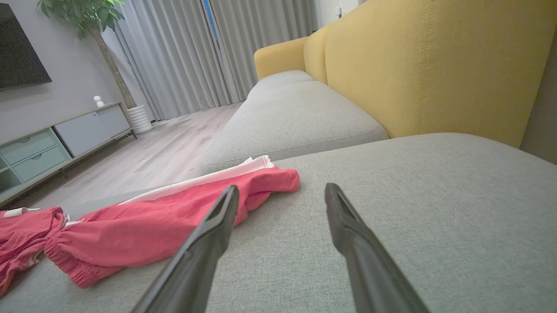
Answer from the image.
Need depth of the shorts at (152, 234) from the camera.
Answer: 0.224 metres.
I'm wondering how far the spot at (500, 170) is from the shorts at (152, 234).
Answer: 0.433 metres.
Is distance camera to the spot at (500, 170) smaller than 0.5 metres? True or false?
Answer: True.
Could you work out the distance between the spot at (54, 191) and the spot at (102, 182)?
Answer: 0.508 metres.
